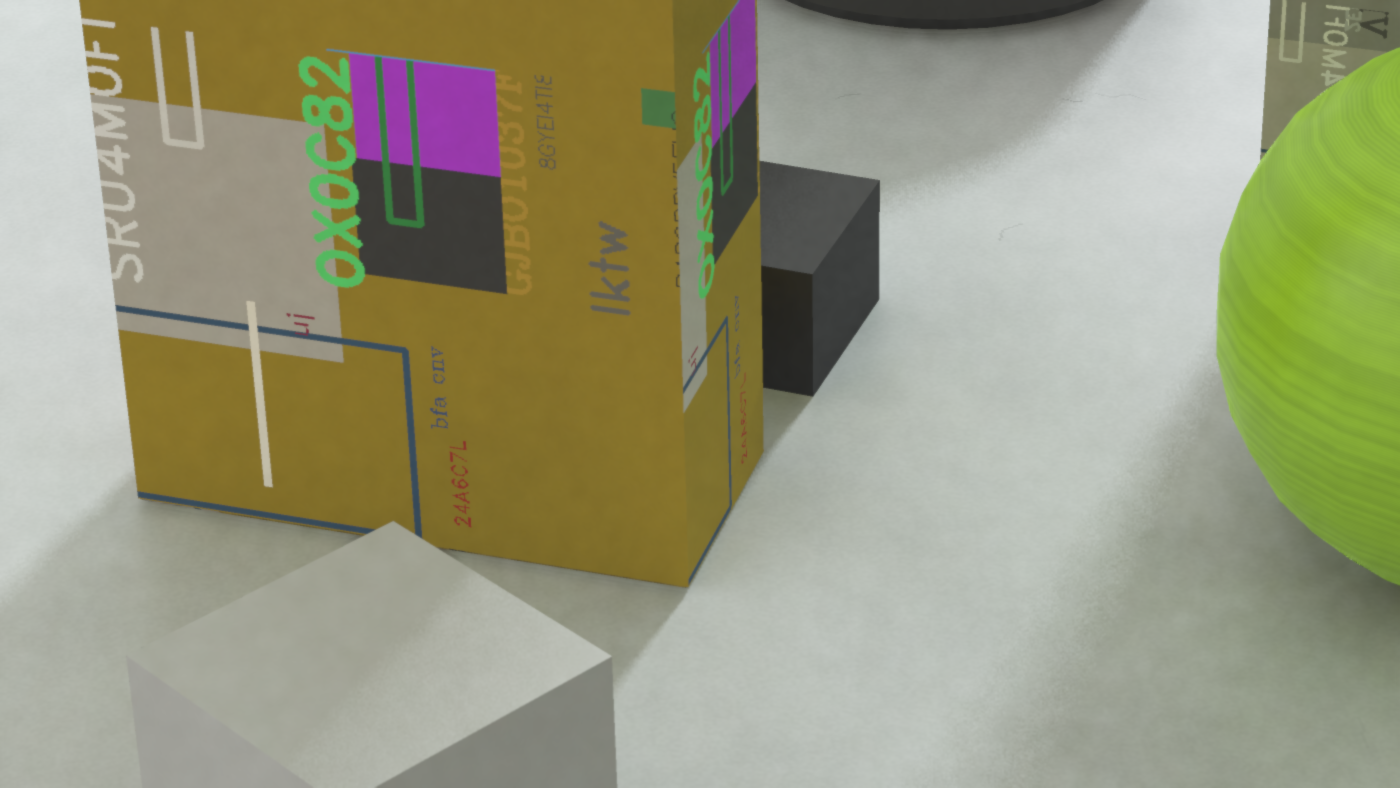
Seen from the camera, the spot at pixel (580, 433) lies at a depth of 53.9 cm.
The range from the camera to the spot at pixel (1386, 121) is 51.1 cm.
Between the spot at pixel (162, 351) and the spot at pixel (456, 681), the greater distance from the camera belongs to the spot at pixel (162, 351).
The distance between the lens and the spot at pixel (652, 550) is 54.5 cm.
